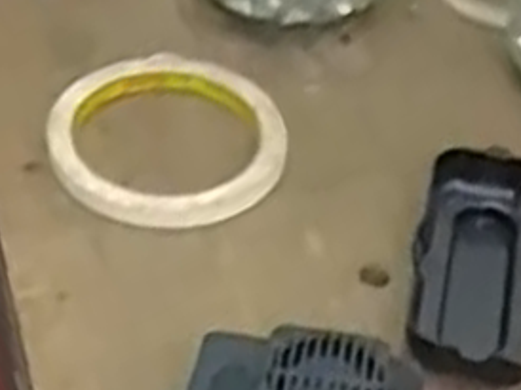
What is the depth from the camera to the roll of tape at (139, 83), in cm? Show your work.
Edges: (44, 140), (288, 140)
True size across the line of sight ~ 10.2 cm
Size in pixels = 288 - 44 = 244 px
Focal length ~ 1340 px
Distance from the camera = focal length * true size / size in pixels = 1340 * 10.2 / 244 = 56.0 cm
